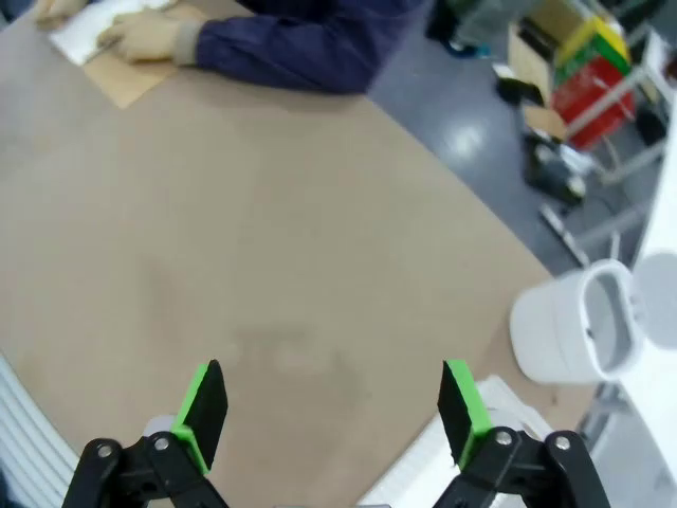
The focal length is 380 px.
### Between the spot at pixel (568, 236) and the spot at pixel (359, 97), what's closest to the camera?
The spot at pixel (359, 97).

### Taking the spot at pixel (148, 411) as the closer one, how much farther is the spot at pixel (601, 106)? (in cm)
108.2 cm.

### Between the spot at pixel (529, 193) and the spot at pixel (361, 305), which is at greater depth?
The spot at pixel (529, 193).

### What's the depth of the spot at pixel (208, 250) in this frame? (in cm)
41.6 cm.

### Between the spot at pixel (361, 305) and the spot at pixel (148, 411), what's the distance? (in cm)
26.9 cm.

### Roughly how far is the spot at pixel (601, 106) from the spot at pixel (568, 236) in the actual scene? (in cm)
67.5 cm.

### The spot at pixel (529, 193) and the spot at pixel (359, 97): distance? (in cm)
145.6 cm.

